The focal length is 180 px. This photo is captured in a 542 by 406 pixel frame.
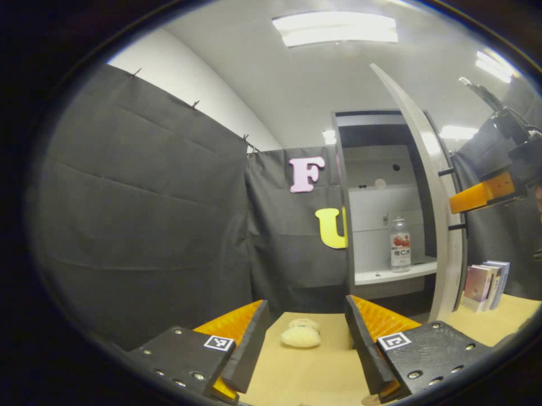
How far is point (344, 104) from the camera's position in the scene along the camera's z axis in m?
2.396

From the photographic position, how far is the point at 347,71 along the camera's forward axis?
1677 millimetres

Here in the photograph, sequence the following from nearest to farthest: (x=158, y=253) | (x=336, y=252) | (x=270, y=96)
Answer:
(x=158, y=253) → (x=336, y=252) → (x=270, y=96)

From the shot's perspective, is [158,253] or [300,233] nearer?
[158,253]

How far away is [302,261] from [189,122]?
1.337 metres

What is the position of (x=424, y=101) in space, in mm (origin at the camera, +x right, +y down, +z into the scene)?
(2163, -1769, 1514)

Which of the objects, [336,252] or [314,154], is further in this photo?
[314,154]

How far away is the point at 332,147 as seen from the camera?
1531 millimetres

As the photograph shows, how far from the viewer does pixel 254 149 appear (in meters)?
1.918

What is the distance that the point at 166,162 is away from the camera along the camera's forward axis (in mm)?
878

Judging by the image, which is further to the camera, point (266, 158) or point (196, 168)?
point (266, 158)

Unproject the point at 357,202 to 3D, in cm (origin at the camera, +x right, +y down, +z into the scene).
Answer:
(39.6, -0.2, 76.1)

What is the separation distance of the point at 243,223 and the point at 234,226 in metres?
0.112

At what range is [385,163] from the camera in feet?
2.470

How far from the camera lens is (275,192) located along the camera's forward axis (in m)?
1.434

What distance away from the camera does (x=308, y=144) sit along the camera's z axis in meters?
3.719

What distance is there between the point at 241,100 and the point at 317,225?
262.9cm

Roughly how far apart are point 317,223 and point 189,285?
933mm

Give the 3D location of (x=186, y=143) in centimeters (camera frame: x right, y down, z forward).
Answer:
(-56.2, -43.0, 102.8)

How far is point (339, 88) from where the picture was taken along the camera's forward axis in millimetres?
2083

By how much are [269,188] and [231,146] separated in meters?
0.545

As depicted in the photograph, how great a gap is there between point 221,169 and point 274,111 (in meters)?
2.230

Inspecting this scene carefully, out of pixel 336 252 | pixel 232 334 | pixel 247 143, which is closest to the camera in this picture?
pixel 232 334
